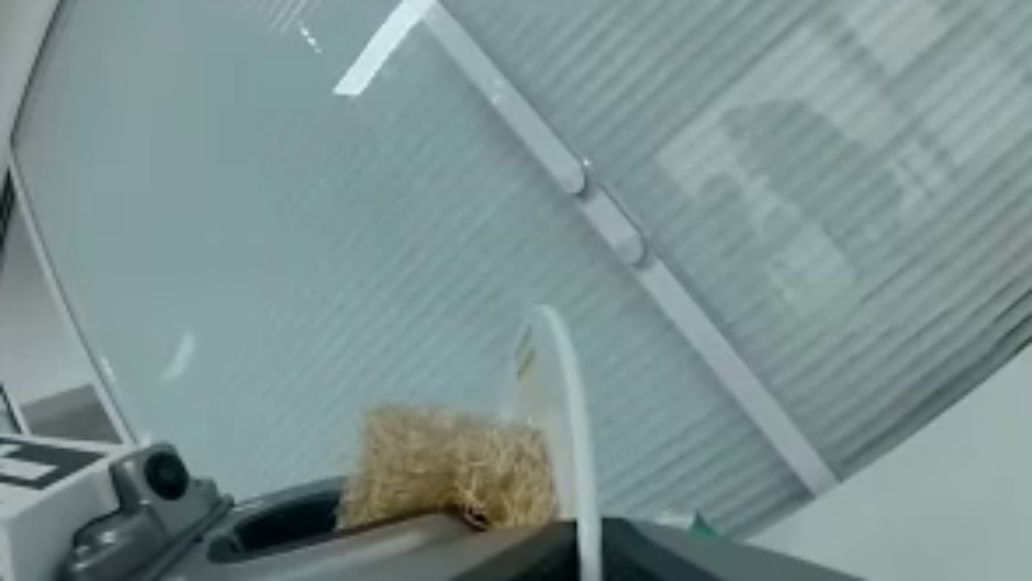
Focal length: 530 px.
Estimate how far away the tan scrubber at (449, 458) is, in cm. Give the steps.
True span: about 2.8 cm
Edges: (449, 411), (449, 509)
Apparent span = 509 - 411 = 98 px
Depth = focal length * true span / apparent span = 530 * 2.8 / 98 = 15.1 cm
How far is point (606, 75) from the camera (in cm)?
55.2
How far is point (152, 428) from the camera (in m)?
0.86
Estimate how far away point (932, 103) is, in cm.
47.0
